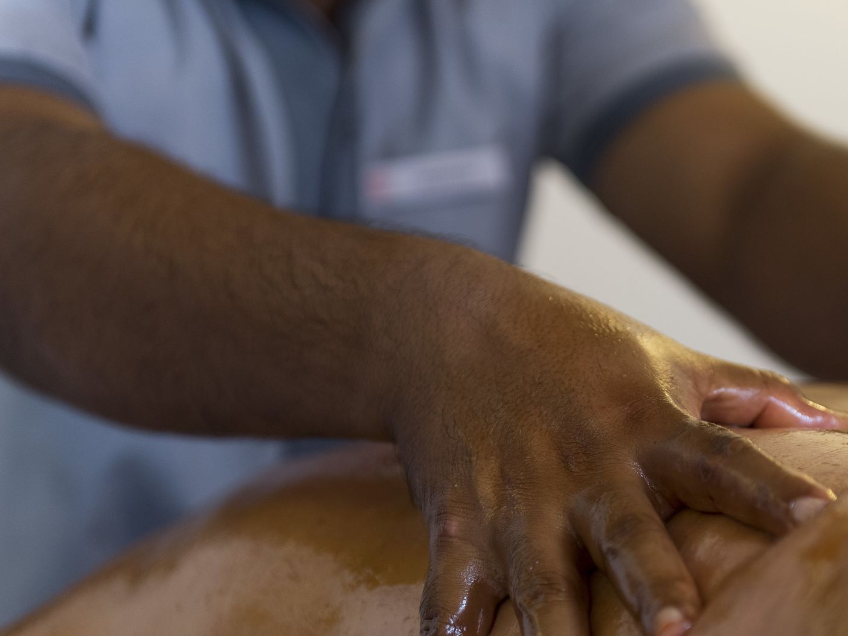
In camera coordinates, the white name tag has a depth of 85.8 cm.
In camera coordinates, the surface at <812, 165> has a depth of 80.5 cm.
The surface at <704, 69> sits 88.4 cm from the camera.
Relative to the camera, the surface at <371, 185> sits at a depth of 83.6 cm.
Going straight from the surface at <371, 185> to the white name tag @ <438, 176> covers 3.8 cm.
